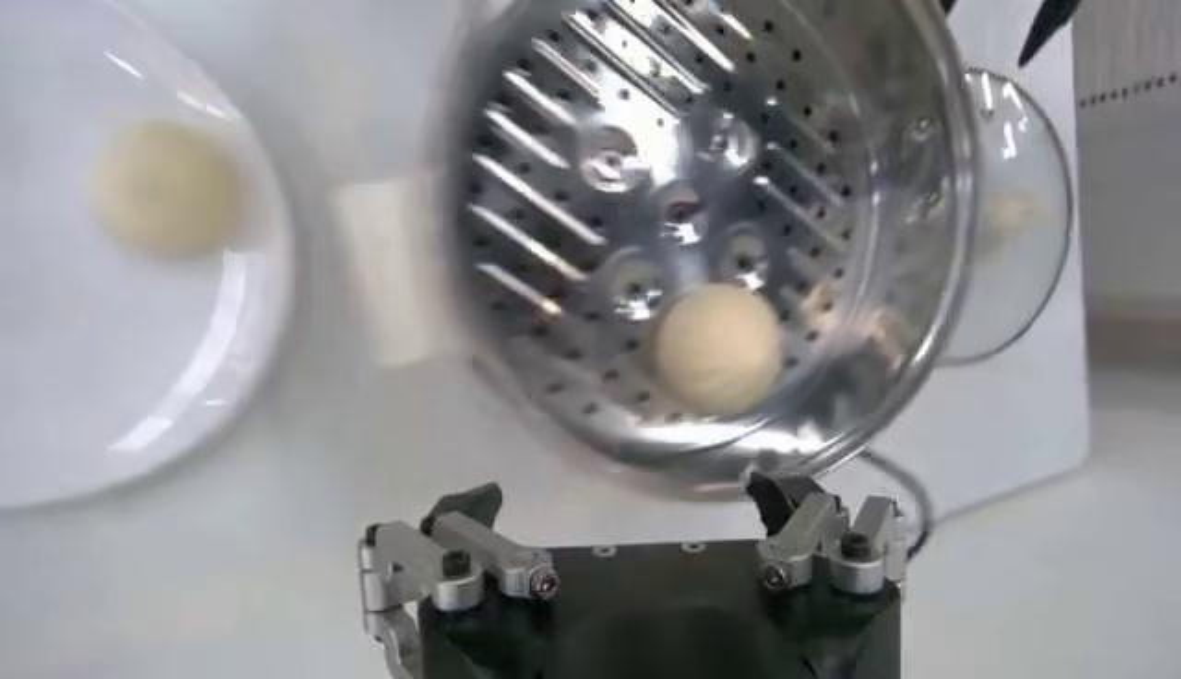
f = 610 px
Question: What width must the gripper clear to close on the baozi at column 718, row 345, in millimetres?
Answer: A grasp on the baozi at column 718, row 345 requires a jaw opening of about 80 millimetres.

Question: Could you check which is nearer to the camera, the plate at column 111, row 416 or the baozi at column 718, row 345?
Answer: The nearer to the camera, of the plate at column 111, row 416 and the baozi at column 718, row 345, is the baozi.

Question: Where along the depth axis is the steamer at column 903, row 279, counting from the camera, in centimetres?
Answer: Along the camera's viewing axis, the steamer at column 903, row 279 is 37.6 centimetres out.

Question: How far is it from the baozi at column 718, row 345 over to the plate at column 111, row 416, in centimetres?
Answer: A string stretched from the baozi at column 718, row 345 to the plate at column 111, row 416 would measure 39.7 centimetres.

